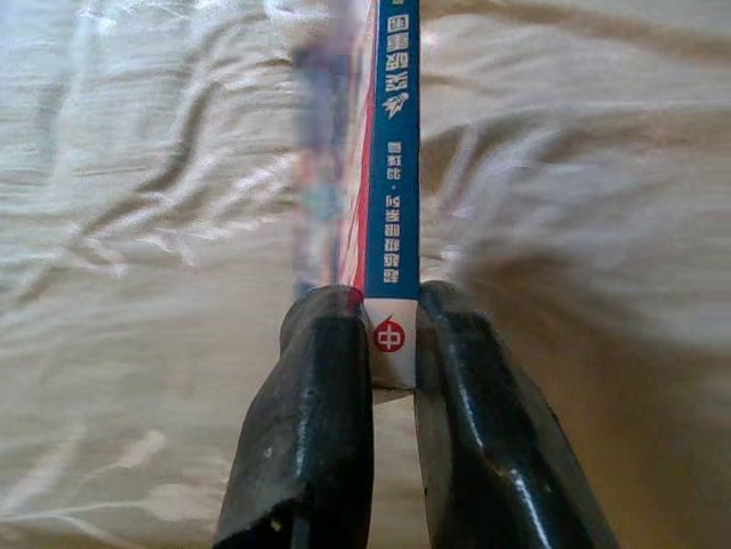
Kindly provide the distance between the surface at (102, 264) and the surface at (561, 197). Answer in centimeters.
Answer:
~35.9 centimeters
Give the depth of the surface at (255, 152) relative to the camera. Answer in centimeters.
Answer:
~44.9 centimeters
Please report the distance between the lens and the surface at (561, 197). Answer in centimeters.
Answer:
~26.6 centimeters
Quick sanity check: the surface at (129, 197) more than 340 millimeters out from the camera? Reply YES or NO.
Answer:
YES
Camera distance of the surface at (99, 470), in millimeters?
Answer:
~298 millimeters
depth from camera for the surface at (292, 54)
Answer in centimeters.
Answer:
~52.2 centimeters
